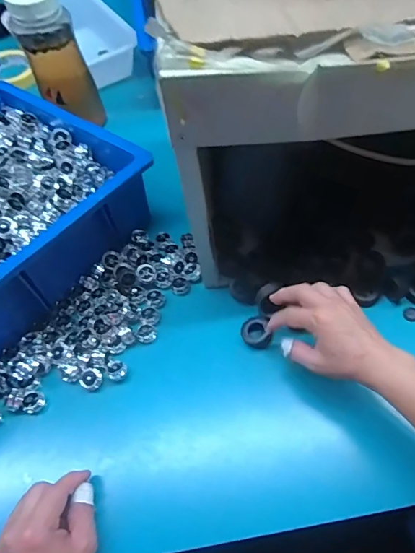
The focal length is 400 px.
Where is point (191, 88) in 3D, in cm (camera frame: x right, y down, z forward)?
(-1.0, -14.7, 35.4)

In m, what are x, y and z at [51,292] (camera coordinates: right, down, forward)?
(-0.195, 0.025, 0.546)

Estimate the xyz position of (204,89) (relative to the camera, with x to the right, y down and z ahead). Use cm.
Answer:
(0.1, -14.8, 35.6)

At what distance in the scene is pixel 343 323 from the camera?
39.6 centimetres

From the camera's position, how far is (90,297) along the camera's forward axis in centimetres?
56.3

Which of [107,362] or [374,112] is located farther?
[107,362]

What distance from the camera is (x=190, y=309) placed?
0.545m

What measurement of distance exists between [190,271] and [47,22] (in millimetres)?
422

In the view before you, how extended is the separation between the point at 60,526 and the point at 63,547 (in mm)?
28

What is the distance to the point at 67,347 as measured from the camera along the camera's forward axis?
1.691 feet

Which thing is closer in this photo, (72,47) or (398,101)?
(398,101)

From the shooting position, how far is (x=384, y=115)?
14.65 inches

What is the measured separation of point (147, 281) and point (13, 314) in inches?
6.44

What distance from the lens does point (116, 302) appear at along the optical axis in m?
0.538

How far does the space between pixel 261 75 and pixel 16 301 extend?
36.0 cm

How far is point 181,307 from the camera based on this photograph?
1.796ft

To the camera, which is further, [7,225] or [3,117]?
[3,117]

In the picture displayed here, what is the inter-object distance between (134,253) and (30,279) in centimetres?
14.2

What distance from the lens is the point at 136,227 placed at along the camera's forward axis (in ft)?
2.054

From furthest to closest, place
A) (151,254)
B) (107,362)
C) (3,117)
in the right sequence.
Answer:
(3,117) > (151,254) > (107,362)

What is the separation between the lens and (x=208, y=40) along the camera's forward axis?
1.164ft

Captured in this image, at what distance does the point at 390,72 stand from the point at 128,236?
1.293 feet

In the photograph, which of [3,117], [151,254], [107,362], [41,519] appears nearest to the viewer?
[41,519]
